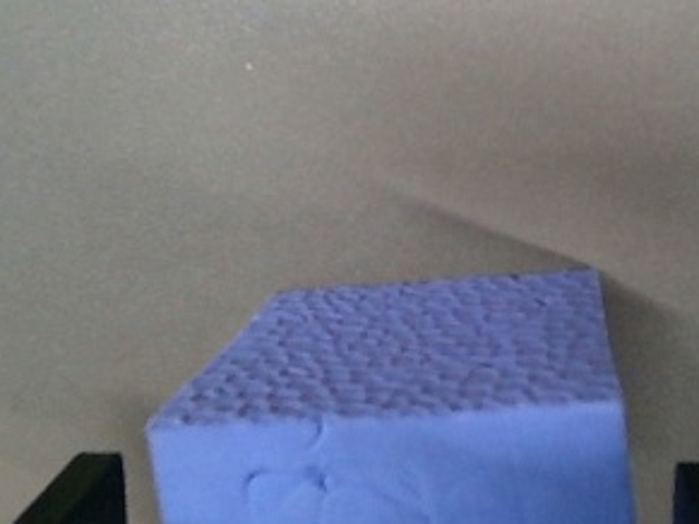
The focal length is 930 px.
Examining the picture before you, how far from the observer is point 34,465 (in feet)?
0.646

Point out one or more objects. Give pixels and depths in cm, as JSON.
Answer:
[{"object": "block", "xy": [407, 508], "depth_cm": 11.8}]

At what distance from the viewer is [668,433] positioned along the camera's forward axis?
17.0cm

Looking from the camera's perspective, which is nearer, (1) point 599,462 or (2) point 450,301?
(1) point 599,462

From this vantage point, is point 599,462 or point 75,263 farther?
point 75,263

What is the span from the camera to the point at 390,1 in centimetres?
15.8

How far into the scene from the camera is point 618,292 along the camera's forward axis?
165 millimetres

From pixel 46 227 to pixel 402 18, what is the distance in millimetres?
78

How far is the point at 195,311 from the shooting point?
7.14 inches

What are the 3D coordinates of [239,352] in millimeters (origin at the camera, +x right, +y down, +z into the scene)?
(-16, 13, 147)

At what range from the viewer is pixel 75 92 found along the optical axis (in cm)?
17.4

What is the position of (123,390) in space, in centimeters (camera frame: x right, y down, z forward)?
(-4.3, 2.4, 18.9)

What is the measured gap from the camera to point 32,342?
0.622ft

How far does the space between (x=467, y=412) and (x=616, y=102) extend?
0.228 ft

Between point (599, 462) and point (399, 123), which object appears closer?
point (599, 462)

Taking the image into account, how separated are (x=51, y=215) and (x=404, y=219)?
0.067 m

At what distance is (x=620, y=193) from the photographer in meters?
0.160

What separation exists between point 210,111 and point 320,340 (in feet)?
0.164
